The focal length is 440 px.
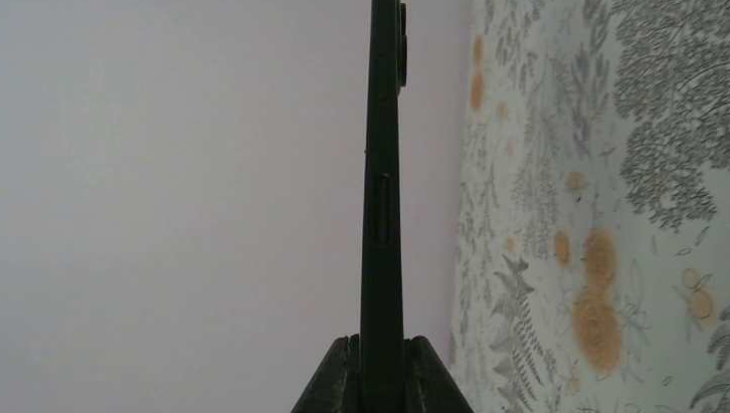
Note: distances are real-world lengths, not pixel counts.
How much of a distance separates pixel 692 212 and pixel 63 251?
0.551 metres

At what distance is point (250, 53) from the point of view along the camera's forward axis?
441 mm

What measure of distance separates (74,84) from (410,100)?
33.9 cm

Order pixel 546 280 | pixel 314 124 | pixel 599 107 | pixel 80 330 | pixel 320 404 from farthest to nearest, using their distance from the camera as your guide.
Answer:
pixel 80 330 > pixel 314 124 > pixel 546 280 > pixel 599 107 > pixel 320 404

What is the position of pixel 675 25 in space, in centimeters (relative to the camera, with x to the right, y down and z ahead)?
(13.7, -8.0, 18.7)

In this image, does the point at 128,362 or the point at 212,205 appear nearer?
the point at 212,205

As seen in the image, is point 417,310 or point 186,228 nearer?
point 186,228

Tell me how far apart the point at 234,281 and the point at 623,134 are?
41.7 cm

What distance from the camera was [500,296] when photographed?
38.4cm

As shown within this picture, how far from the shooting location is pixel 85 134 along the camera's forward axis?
0.444 metres

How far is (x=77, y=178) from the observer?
0.454 metres

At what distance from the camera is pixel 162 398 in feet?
1.735

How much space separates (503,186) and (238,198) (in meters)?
0.277

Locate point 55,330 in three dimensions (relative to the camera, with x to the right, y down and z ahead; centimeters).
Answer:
(-34.8, 13.9, 49.3)

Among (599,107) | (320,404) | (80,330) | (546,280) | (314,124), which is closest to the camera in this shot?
(320,404)

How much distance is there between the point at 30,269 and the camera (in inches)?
18.62

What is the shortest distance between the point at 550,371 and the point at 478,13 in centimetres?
33.3

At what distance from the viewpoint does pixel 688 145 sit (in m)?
0.181

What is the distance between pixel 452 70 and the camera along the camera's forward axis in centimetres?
46.9

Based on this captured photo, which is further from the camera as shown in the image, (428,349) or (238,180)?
(238,180)

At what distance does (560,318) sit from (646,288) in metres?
0.084

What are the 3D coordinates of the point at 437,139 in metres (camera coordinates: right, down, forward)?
(0.082, -0.075, 0.486)

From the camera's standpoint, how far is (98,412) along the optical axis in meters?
0.523
